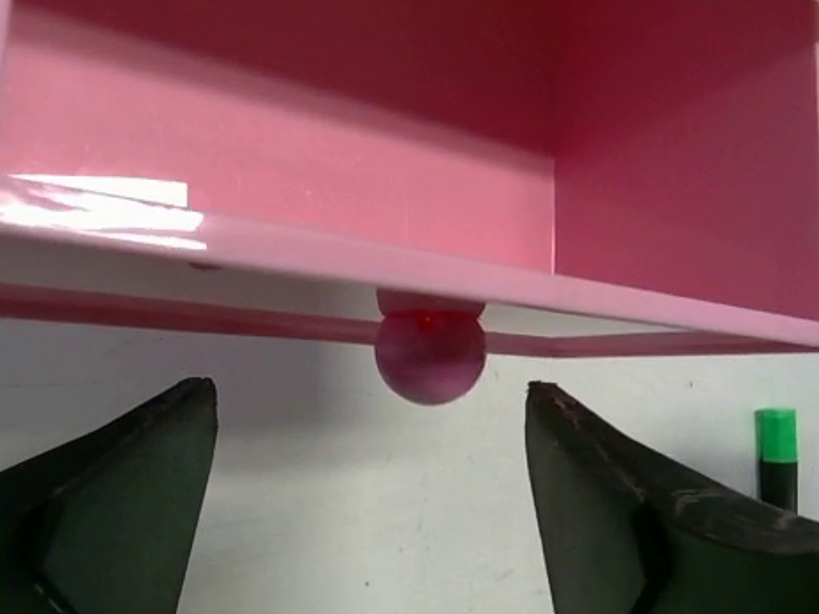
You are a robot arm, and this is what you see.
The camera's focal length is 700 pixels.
| the green highlighter lateral offset from jaws | 23.9 cm to the right |
| fingertips → the pink knob | 4.1 cm |
| the green highlighter camera distance | 42.6 cm |
